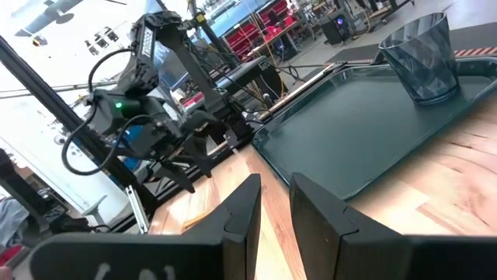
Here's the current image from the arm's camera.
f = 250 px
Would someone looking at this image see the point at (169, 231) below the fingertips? Yes
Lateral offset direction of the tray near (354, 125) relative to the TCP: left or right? Right
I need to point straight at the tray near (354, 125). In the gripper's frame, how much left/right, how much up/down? 18.9 cm to the right; 8.8 cm down
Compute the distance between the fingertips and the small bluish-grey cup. Roughly 37.6 cm
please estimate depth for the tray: Roughly 49.0 cm
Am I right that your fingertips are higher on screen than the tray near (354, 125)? No
